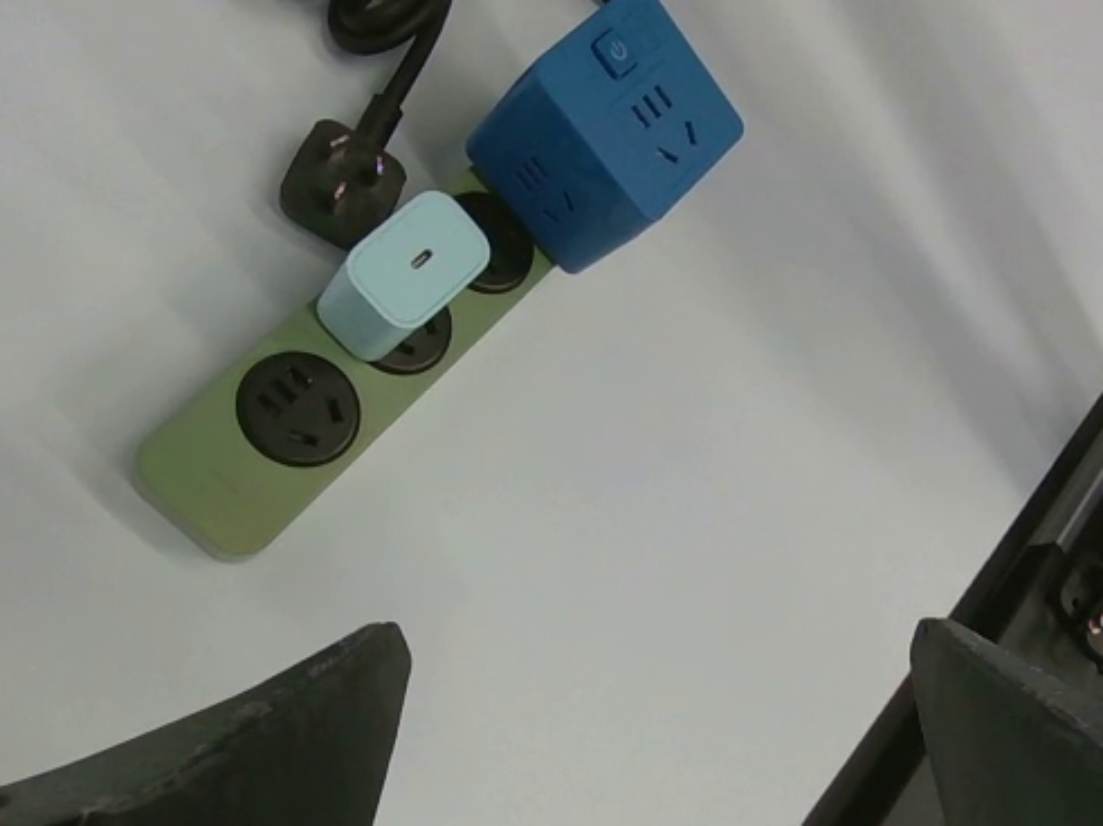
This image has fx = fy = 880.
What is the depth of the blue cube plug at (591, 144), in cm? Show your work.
True size: about 7.9 cm
Edges: (515, 210), (694, 57)
Size in pixels = sqrt((694 - 515)^2 + (210 - 57)^2) = 235 px
Depth = focal length * true size / size in pixels = 880 * 7.9 / 235 = 29.6 cm
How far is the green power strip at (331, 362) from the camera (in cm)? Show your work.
True size: about 4.4 cm
Edges: (290, 319), (389, 423)
Size in pixels = sqrt((389 - 290)^2 + (423 - 319)^2) = 144 px
Depth = focal length * true size / size in pixels = 880 * 4.4 / 144 = 26.9 cm
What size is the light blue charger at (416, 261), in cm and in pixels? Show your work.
True size: about 5.7 cm
Edges: (333, 333), (468, 218)
Size in pixels = sqrt((468 - 333)^2 + (333 - 218)^2) = 177 px
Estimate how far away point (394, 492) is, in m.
0.319
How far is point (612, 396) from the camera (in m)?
0.368
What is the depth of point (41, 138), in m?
0.270
